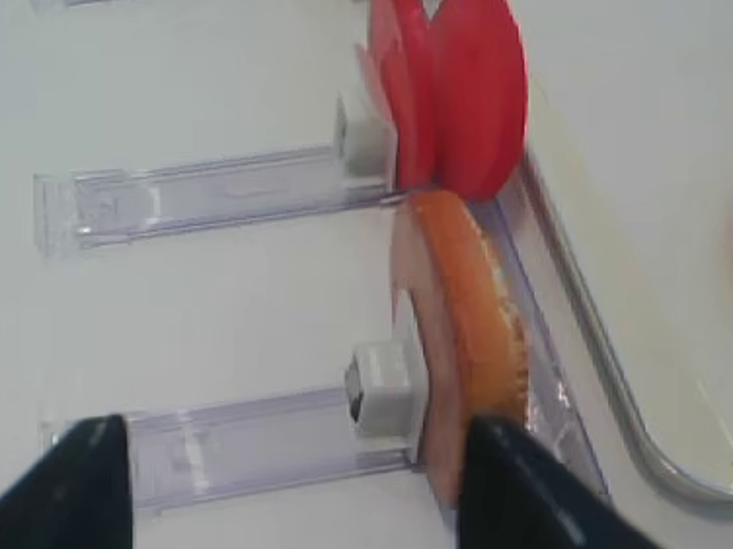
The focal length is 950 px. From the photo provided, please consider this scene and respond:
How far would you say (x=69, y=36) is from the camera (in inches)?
17.41

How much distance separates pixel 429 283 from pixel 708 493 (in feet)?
0.416

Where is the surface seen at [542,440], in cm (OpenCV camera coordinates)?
(6.1, 5.8, 34.3)

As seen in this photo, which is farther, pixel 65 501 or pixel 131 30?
pixel 131 30

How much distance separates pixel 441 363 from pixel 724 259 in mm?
171

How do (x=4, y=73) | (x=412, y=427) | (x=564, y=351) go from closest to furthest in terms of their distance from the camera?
(x=412, y=427) → (x=564, y=351) → (x=4, y=73)

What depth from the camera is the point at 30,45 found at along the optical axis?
43.7 cm

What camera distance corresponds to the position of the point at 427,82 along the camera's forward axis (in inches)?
13.52

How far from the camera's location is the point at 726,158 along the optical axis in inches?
16.41

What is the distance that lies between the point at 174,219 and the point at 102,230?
0.030m

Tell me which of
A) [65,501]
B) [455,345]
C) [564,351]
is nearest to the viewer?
[65,501]

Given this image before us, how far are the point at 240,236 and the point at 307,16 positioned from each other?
13.4 cm

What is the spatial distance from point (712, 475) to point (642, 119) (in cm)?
16.2

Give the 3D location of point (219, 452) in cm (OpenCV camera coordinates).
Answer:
(-5.1, 6.2, 33.2)

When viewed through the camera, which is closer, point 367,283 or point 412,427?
point 412,427

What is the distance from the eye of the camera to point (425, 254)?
0.891 feet

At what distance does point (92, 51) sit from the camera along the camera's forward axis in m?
0.437

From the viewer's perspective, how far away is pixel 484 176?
1.165 ft

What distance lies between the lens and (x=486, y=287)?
0.843 feet

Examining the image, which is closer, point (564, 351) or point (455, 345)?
point (455, 345)

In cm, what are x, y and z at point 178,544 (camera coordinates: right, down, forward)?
(-6.2, 8.8, 31.4)

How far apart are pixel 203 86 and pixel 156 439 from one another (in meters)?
0.172

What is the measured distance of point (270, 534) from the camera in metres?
0.318
